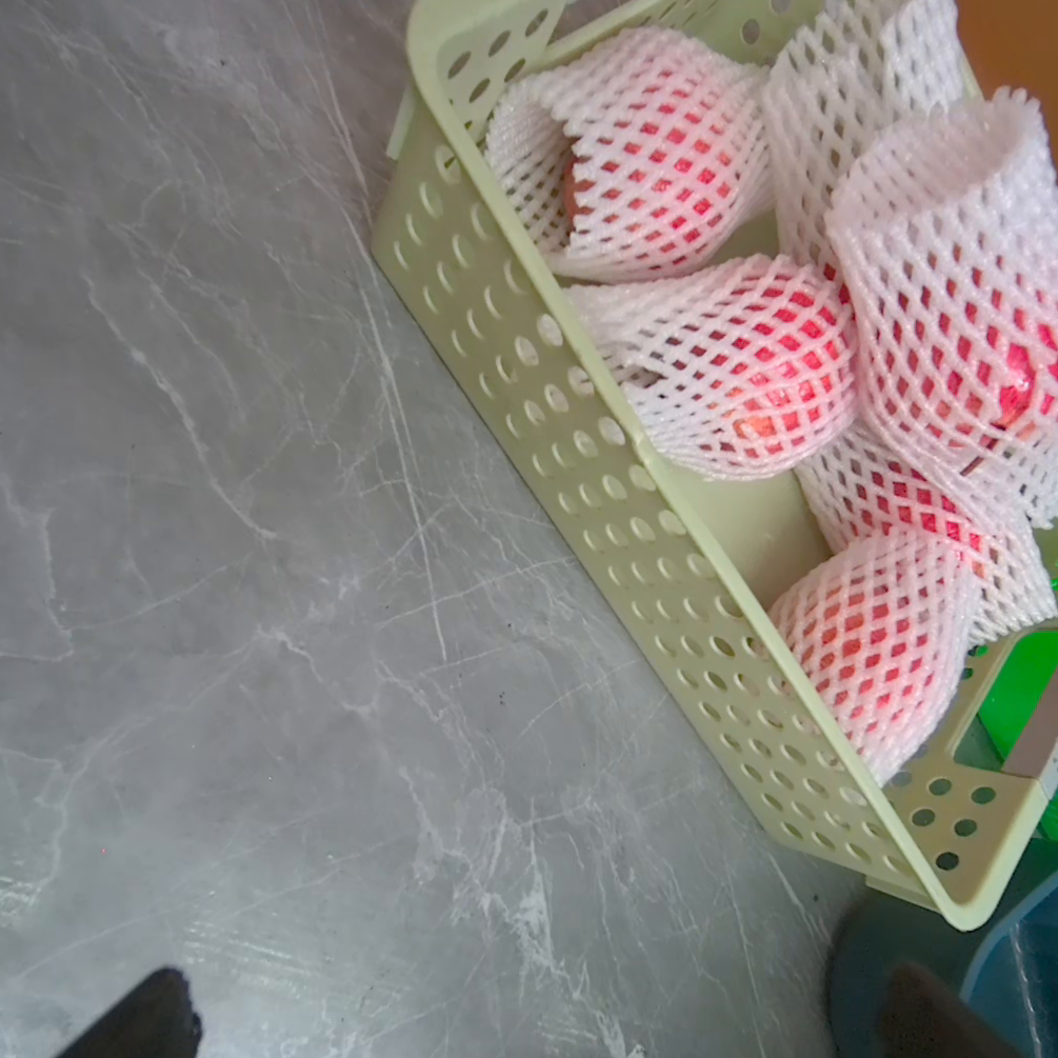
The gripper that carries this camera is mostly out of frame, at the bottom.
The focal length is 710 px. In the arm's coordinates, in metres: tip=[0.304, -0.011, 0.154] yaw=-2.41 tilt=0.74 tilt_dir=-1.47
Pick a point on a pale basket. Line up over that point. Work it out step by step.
Pale basket: at (602, 507)
Going straight down, the gripper lands at: (328, 826)
Gap right in the image ~ 0.073 m
Gap up in the image ~ 0.092 m
Image right, in the arm's axes = (cos(yaw), sin(yaw)) = (cos(-2.41), sin(-2.41)) = (-0.744, -0.668)
Image up, in the arm's axes = (-sin(yaw), cos(yaw)) = (0.668, -0.744)
Move = gap right * image right + gap up * image up = 0.073 * (-0.744, -0.668) + 0.092 * (0.668, -0.744) = (0.007, -0.117) m
Goal = tip + move = (0.304, -0.011) + (0.007, -0.117) = (0.311, -0.128) m
Distance to move = sqrt(0.007**2 + (-0.117)**2) = 0.117 m
Already lined up (within 0.02 m)? 0.117 >= 0.02, so no
